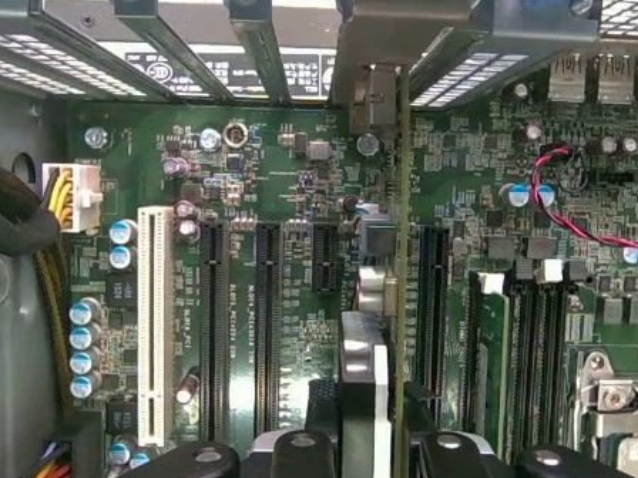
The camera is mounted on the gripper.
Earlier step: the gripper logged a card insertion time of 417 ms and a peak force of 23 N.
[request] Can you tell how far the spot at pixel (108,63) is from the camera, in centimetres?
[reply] Roughly 14.4 cm.
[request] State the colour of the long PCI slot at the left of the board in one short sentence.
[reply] The long PCI slot is cream-white.
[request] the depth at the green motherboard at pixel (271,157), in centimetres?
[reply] Roughly 21.0 cm.
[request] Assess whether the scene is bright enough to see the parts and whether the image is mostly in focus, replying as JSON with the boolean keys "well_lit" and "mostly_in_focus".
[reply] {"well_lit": true, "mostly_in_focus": true}
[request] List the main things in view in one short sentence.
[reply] A circuit board with expansion slots, capacitors, cables, an upright card and metal slot brackets is in view, with black gripper parts at the bottom edge.
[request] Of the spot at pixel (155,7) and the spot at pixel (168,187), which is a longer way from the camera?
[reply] The spot at pixel (168,187).
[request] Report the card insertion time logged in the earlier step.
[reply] 417 ms
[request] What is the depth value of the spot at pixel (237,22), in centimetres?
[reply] Roughly 10.2 cm.
